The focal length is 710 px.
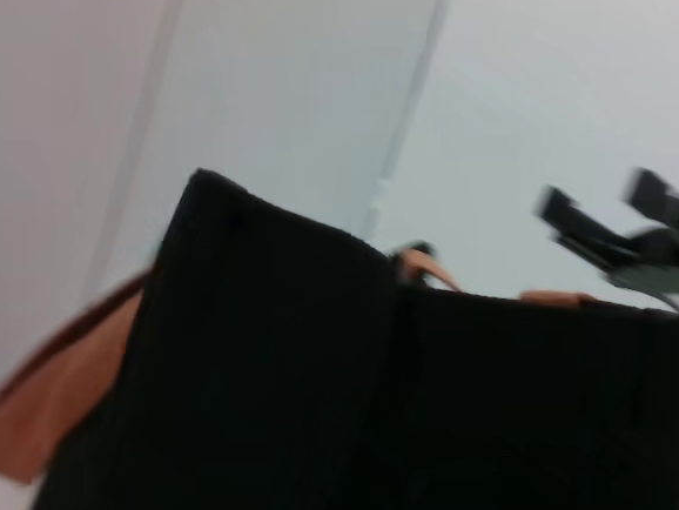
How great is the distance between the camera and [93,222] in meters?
0.591

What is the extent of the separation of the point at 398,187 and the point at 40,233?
0.438m

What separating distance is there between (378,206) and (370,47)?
20.0cm

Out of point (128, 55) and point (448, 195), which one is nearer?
point (128, 55)

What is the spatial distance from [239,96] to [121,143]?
0.108 metres

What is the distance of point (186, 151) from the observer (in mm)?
604

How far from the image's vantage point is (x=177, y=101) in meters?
0.579

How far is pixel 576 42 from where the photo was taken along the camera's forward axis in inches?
31.75

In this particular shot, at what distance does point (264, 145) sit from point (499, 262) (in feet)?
1.048

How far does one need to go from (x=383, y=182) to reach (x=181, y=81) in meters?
0.352

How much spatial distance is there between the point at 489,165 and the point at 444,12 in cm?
19.3

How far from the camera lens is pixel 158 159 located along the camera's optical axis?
0.601m

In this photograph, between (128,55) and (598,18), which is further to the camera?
(598,18)

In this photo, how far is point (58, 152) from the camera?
1.787 ft

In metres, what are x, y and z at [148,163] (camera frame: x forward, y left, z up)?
(0.600, 0.159, 0.076)

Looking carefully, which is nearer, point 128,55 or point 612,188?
point 128,55

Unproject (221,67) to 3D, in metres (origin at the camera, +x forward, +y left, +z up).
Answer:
(0.594, 0.097, 0.154)

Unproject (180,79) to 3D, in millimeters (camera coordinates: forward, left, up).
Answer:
(573, 126, 140)

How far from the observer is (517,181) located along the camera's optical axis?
0.820m

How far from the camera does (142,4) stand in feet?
1.791

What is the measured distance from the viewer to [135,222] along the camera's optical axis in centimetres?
61.4
